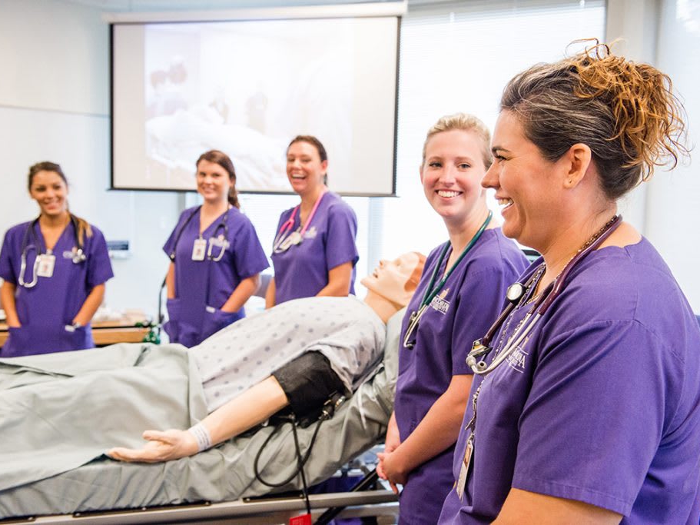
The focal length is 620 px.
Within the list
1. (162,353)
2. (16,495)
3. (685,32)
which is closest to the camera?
(16,495)

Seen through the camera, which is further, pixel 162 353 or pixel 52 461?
pixel 162 353

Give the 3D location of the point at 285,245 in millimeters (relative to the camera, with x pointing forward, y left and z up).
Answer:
(2944, 306, 80)

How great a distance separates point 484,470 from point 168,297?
269 centimetres

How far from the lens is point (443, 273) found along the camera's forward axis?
4.89 feet

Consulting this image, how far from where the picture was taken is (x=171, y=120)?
14.8ft

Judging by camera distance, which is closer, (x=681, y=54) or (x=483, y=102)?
(x=681, y=54)

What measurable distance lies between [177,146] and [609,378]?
4.23m

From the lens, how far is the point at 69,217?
10.1ft

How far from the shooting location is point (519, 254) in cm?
138

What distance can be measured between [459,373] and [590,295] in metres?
0.62

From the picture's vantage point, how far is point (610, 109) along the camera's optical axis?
2.61ft

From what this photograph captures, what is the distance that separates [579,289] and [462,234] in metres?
0.71

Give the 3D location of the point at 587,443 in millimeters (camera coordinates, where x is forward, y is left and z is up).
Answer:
(695, -265, -203)

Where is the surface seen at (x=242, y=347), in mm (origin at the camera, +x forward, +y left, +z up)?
(2022, 350, -278)

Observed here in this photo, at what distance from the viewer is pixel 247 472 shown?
1.71 meters

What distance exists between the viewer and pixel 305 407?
183 centimetres

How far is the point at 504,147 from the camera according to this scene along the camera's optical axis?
2.85ft

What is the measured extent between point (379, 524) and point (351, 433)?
27 centimetres

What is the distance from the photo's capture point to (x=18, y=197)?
444cm

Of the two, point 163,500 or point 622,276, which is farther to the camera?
point 163,500

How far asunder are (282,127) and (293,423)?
3.00m

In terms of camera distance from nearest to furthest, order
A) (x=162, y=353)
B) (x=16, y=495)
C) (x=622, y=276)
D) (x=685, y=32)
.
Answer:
(x=622, y=276) → (x=16, y=495) → (x=162, y=353) → (x=685, y=32)
